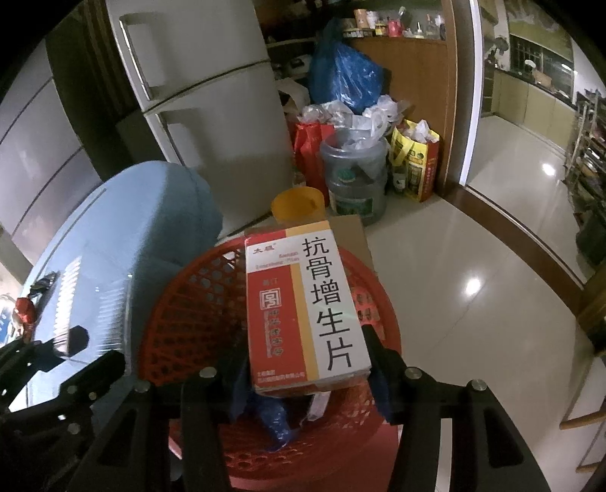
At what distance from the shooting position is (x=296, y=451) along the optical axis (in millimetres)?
163

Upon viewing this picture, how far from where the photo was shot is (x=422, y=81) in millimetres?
713

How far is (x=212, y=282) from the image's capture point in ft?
0.893

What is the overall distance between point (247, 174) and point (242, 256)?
82.1 cm

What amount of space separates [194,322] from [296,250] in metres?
0.209

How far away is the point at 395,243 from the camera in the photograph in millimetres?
929

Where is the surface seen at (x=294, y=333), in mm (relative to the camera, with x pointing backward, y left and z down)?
(-93, 4, 28)

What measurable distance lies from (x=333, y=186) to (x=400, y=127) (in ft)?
1.585

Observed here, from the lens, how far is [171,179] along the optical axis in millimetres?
330

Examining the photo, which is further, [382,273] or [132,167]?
[382,273]

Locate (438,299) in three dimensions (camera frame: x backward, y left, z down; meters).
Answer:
(-0.769, -0.500, 0.130)

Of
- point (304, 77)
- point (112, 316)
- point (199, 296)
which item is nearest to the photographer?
point (112, 316)

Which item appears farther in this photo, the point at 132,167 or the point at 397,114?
the point at 397,114

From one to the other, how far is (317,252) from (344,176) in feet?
2.702

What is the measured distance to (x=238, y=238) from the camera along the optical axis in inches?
10.52

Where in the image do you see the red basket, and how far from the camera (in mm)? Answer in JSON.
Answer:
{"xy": [189, 314], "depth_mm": 255}

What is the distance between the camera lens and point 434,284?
2.643 ft

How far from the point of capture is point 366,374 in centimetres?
8.3

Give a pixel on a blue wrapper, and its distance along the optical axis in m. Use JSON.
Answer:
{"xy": [276, 420], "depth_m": 0.193}
